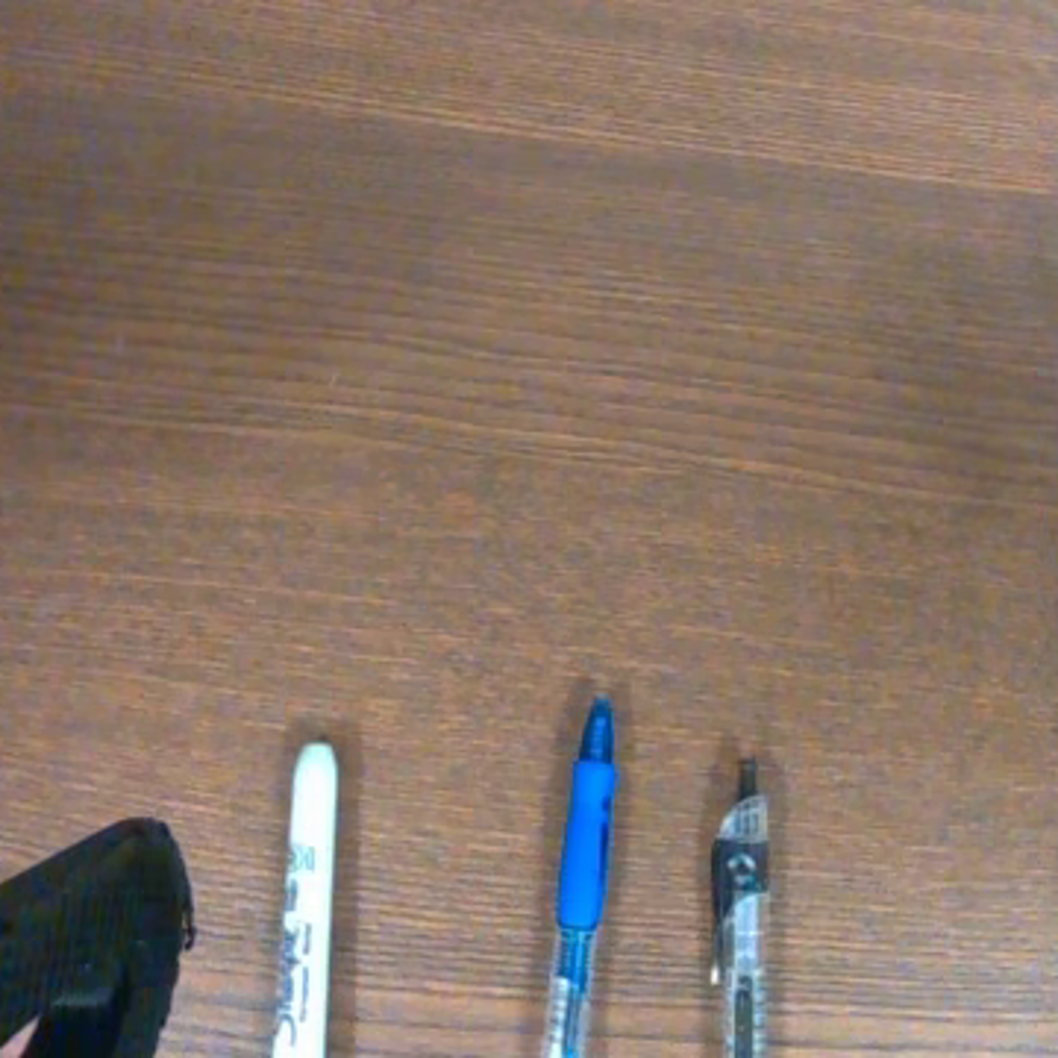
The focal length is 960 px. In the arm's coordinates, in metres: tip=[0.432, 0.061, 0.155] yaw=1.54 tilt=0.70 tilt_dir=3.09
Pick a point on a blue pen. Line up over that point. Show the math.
Blue pen: pixel (592, 777)
Where the gripper would land: (646, 810)
Gap right in the image ≈ -0.014 m
Gap up in the image ≈ 0.009 m
Image right, in the arm's axes = (cos(yaw), sin(yaw)) = (cos(1.54), sin(1.54)) = (0.031, 1.000)
Image up, in the arm's axes = (-sin(yaw), cos(yaw)) = (-1.000, 0.031)
Move = gap right × image right + gap up × image up = -0.014 × (0.031, 1.000) + 0.009 × (-1.000, 0.031) = (-0.009, -0.014) m
Goal = tip + move = (0.432, 0.061) + (-0.009, -0.014) = (0.423, 0.047) m
Distance to move = √((-0.009)² + (-0.014)²) = 0.017 m
Lined up before the move (within 0.02 m)? 0.017 < 0.02, so yes
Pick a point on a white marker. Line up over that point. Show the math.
White marker: pixel (318, 780)
Where the gripper would land: (646, 810)
Gap right in the image ≈ -0.084 m
Gap up in the image ≈ 0.006 m
Image right, in the arm's axes = (cos(yaw), sin(yaw)) = (cos(1.54), sin(1.54)) = (0.031, 1.000)
Image up, in the arm's axes = (-sin(yaw), cos(yaw)) = (-1.000, 0.031)
Move = gap right × image right + gap up × image up = -0.084 × (0.031, 1.000) + 0.006 × (-1.000, 0.031) = (-0.009, -0.084) m
Goal = tip + move = (0.432, 0.061) + (-0.009, -0.084) = (0.423, -0.023) m
Distance to move = √((-0.009)² + (-0.084)²) = 0.084 m
Lined up before the move (within 0.02 m)? 0.084 ≥ 0.02, so no
